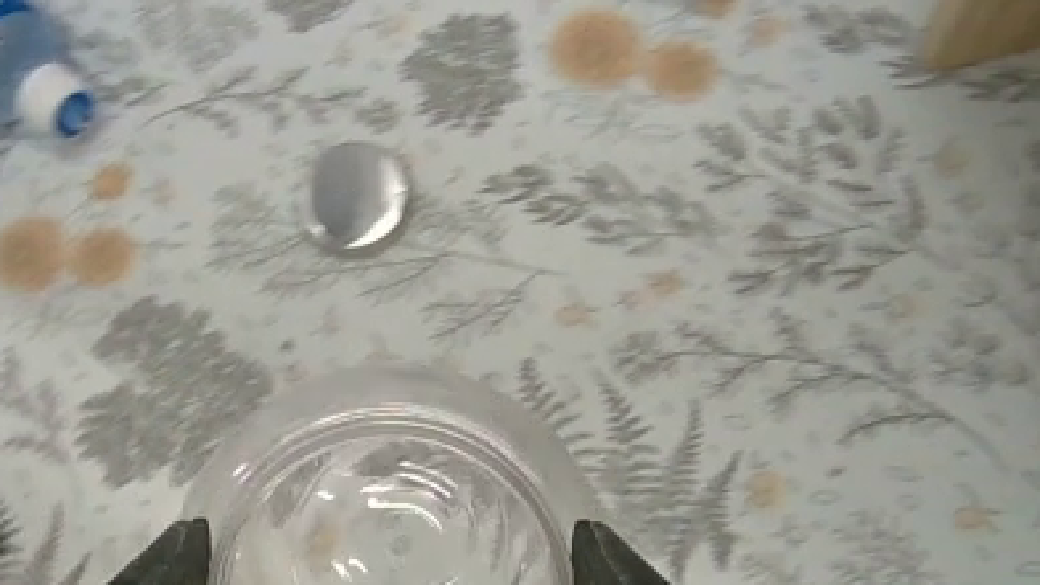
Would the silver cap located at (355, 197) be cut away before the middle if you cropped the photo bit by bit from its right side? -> no
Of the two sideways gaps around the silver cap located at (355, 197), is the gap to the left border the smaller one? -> yes
